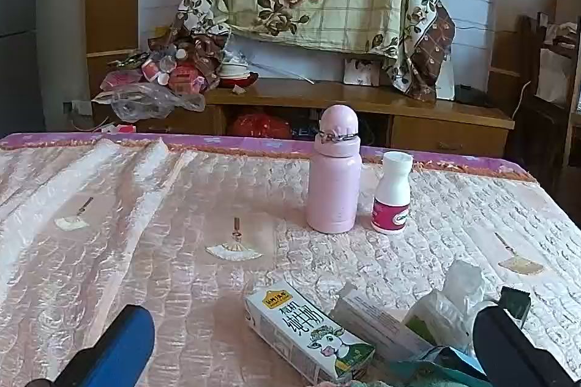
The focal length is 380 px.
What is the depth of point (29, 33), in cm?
135.8
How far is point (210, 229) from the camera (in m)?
0.506
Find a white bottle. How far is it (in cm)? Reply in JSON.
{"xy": [391, 199], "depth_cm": 49.8}
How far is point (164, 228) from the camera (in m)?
0.502
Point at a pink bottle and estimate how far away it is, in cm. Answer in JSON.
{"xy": [337, 163], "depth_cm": 46.9}
